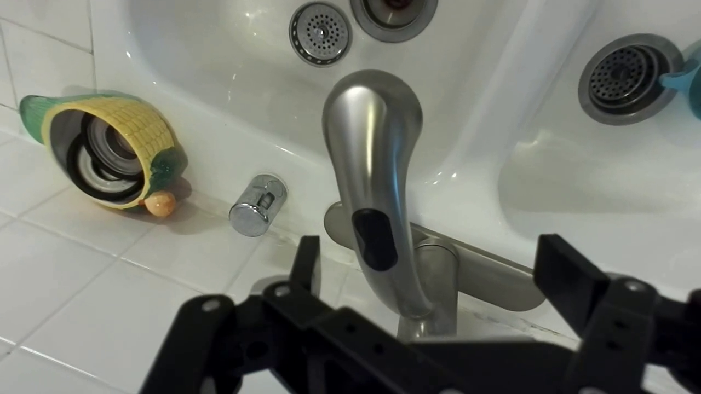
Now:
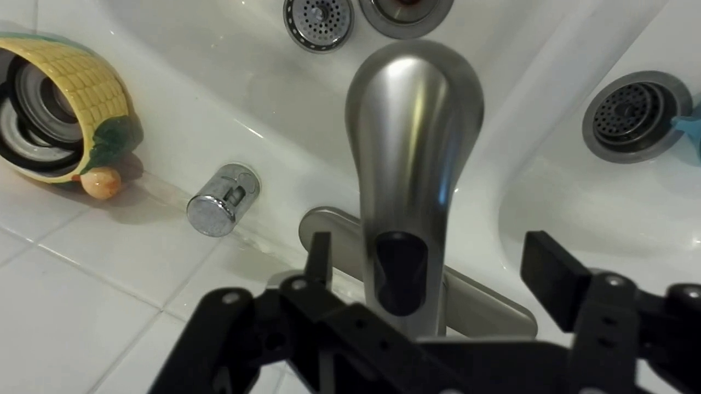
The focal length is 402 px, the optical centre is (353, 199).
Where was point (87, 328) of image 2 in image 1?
[166, 317]
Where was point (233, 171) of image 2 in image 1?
[262, 180]
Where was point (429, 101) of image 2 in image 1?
[377, 115]
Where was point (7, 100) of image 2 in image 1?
[83, 148]
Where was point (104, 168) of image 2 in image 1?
[162, 191]
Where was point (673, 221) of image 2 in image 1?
[684, 173]
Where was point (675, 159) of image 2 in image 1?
[675, 114]
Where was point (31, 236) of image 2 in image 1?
[115, 252]
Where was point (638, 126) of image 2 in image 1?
[637, 86]
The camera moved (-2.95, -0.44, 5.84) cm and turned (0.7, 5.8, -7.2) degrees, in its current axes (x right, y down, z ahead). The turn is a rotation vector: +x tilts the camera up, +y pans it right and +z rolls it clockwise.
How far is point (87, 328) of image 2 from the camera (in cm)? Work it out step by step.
Match in image 1: (166, 317)
Lens distortion: small
With the camera's turn undone = (166, 317) rotated by (-0.7, -5.8, 7.2) degrees = (98, 301)
Shift in y = 301 - 328 = -27 px
Pixels from centre = 301 - 199 = 102 px
Depth = (focal length · move down - pixels from centre · move ahead) / shift = (402 · (-0.44) - 102 · 5.84) / (-27) = (-176.88 - 595.68) / (-27) = -772.56 / (-27) = 28.6 cm
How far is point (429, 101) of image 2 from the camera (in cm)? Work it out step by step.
Match in image 1: (377, 115)
Lens distortion: small
With the camera's turn undone = (377, 115) rotated by (-0.7, -5.8, 7.2) degrees = (346, 121)
Shift in x = 346 - 429 = -83 px
Pixels from centre = 346 - 353 = -7 px
Depth = (focal length · move right - pixels from centre · move ahead) / shift = (402 · (-2.95) - (-7) · 5.84) / (-83) = (-1185.9 - (-40.88)) / (-83) = -1145.02 / (-83) = 13.8 cm
